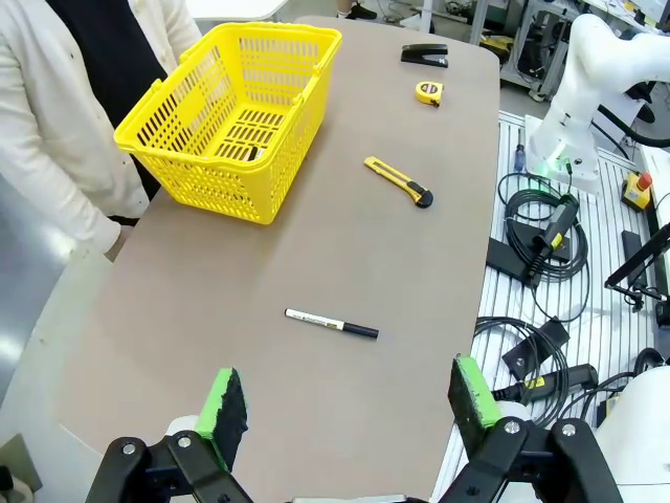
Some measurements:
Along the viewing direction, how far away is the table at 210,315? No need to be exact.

21 inches

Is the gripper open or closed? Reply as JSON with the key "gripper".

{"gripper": "open"}

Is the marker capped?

Yes, the marker on the table has its cap on.

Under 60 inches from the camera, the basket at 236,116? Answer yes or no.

Yes

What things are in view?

Basket, stapler, tape measure, utility knife, marker, cables, robot arm, table, person

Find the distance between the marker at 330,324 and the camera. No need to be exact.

21 inches

